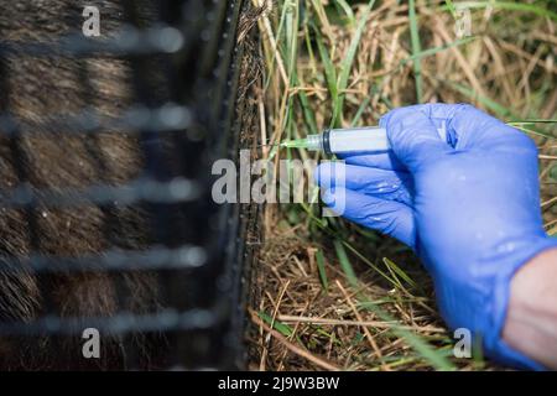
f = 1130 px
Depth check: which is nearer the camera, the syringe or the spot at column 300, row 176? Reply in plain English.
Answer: Closer: the syringe
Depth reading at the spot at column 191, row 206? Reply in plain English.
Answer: About 516 millimetres.
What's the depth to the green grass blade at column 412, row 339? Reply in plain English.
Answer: Maybe 603 millimetres.
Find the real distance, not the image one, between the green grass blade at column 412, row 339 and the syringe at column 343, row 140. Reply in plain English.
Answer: Looks like 145 millimetres.
